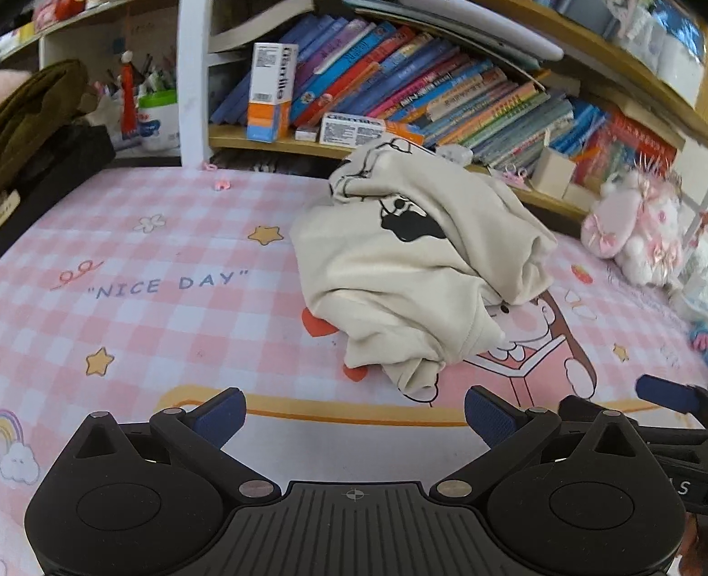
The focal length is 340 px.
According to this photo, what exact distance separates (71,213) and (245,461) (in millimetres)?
404

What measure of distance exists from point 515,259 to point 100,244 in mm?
390

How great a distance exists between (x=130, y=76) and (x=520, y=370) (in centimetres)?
63.2

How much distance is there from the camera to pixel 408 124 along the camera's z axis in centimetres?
46.6

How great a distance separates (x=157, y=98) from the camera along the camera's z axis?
42.2 centimetres

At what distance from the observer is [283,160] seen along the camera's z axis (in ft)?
1.617

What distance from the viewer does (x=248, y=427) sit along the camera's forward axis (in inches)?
7.09

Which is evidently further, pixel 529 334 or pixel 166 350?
pixel 529 334

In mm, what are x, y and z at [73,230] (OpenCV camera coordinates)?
(-333, -74, 297)

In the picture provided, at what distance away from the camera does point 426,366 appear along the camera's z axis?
20.7 cm

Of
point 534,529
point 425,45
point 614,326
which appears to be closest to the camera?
point 534,529

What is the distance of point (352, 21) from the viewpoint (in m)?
0.376

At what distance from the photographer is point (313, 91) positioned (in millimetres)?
443

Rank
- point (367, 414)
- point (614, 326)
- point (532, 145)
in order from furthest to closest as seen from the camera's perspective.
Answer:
point (532, 145)
point (614, 326)
point (367, 414)

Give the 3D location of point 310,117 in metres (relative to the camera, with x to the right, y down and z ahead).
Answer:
(-0.067, -0.262, 0.470)

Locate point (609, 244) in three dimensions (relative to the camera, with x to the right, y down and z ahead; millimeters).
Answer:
(384, -72, 403)

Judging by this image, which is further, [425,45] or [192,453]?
[425,45]

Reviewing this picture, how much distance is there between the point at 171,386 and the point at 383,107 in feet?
1.493

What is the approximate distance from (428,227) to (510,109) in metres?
0.373

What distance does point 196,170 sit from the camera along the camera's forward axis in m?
0.432

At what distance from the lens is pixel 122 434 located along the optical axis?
68 millimetres

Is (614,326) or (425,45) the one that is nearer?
(614,326)

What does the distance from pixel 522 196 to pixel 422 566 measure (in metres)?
0.525
